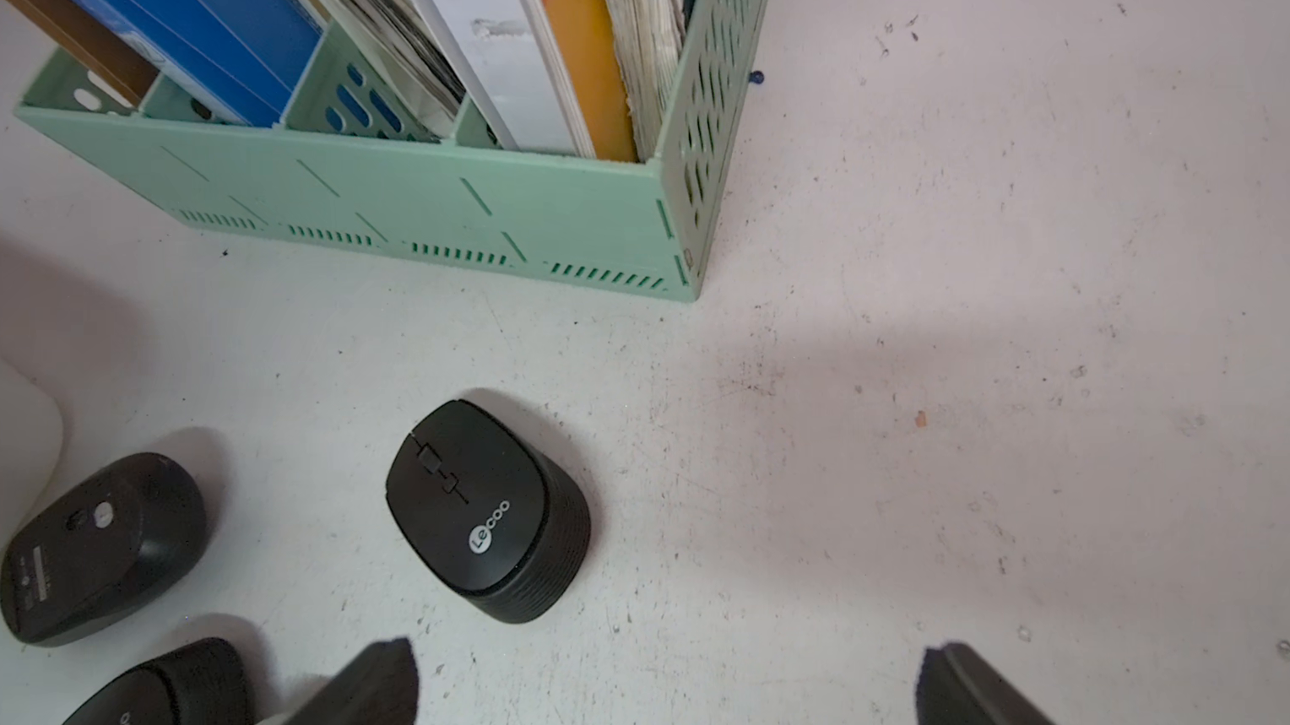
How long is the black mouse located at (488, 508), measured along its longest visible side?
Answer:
about 0.092m
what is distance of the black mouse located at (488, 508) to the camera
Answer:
about 0.220m
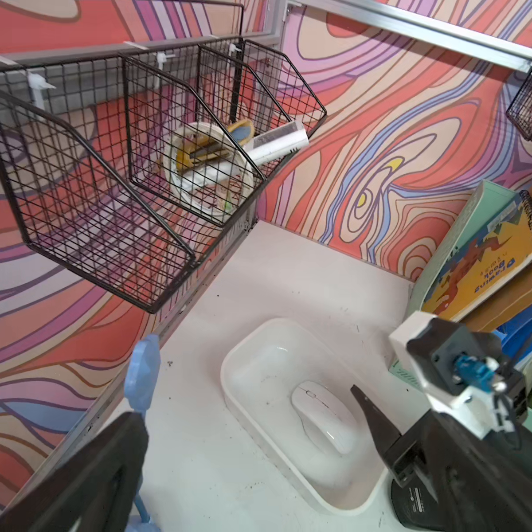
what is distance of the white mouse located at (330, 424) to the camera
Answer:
about 0.426m
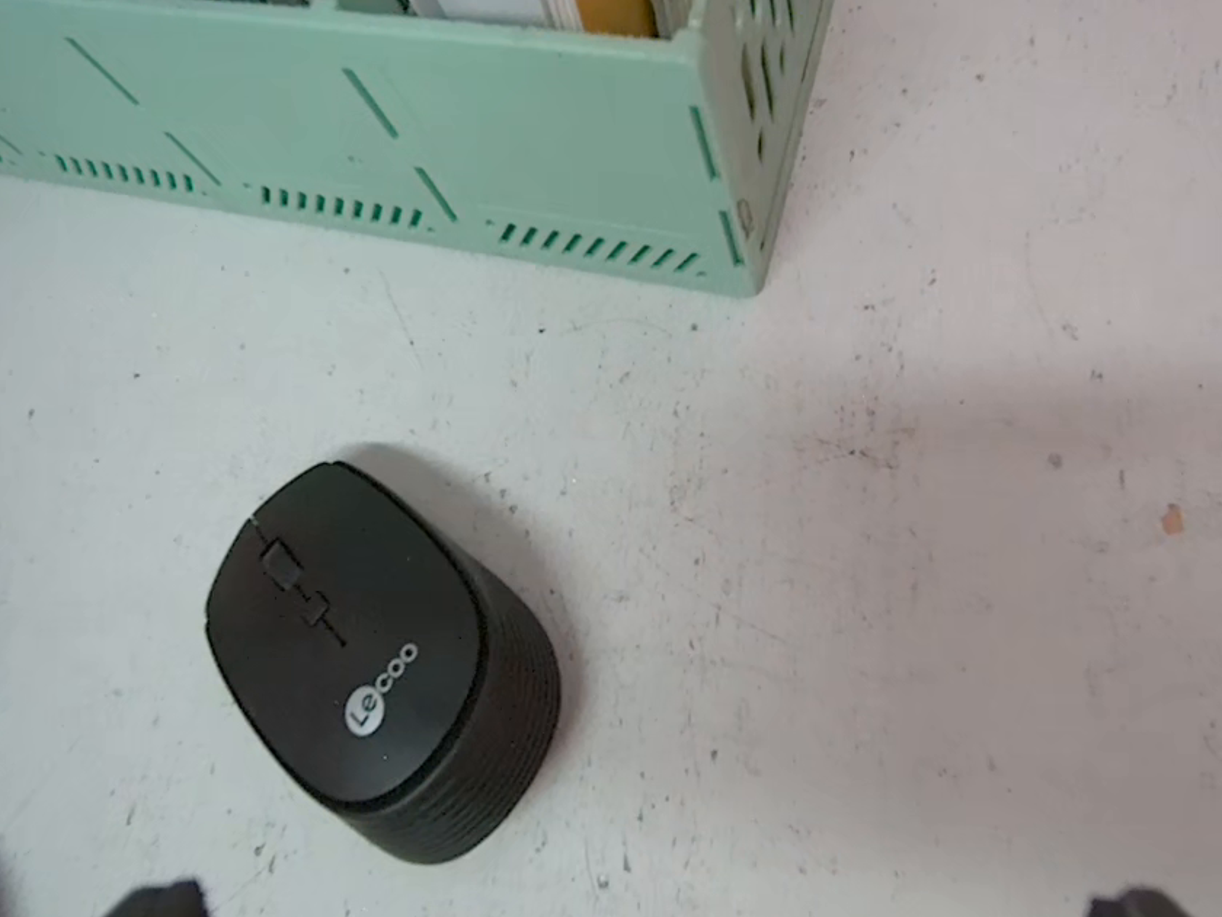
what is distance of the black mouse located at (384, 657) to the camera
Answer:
about 0.213m
